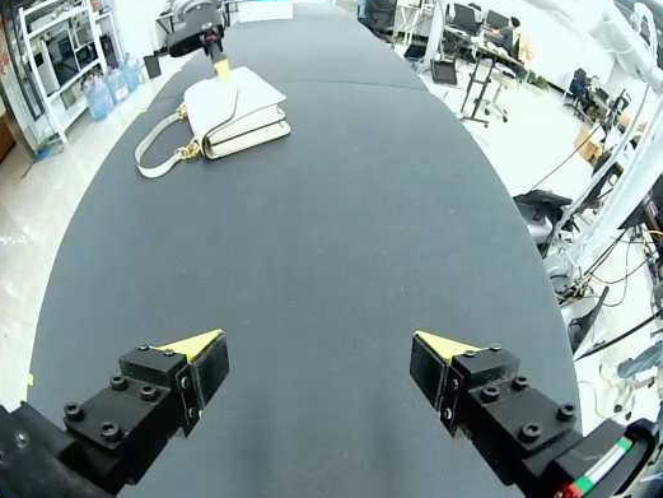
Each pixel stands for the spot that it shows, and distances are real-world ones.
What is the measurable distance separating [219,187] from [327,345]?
23.6cm

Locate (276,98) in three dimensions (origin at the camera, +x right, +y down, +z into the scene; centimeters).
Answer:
(-7.8, -22.1, 34.7)

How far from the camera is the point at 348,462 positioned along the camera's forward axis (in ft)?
0.56

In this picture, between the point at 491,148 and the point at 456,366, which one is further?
the point at 491,148

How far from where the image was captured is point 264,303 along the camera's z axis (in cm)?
24.4

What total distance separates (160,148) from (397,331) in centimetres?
44.9

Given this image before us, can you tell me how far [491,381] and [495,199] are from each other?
0.36 metres

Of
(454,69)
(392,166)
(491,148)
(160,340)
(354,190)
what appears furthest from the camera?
(491,148)

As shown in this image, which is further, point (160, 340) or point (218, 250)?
point (218, 250)

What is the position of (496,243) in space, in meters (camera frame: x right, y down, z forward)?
(0.215, -0.006, 0.302)

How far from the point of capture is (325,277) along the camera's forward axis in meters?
0.26

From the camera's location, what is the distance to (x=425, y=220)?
31.2cm

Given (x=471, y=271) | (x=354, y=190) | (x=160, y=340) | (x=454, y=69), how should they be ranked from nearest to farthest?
(x=160, y=340) → (x=471, y=271) → (x=354, y=190) → (x=454, y=69)

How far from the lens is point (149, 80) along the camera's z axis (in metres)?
2.54

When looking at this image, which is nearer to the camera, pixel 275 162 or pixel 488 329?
pixel 488 329

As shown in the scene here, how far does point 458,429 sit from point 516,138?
2.80 metres

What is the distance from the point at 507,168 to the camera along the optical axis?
166.5cm

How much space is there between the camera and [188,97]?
0.38 m

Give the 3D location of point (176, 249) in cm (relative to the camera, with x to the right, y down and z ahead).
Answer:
(-17.4, 0.1, 26.7)

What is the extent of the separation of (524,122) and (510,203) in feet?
10.02

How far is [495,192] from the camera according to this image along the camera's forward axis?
1.171 feet

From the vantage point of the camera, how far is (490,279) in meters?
0.27

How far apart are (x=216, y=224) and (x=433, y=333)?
0.850 ft
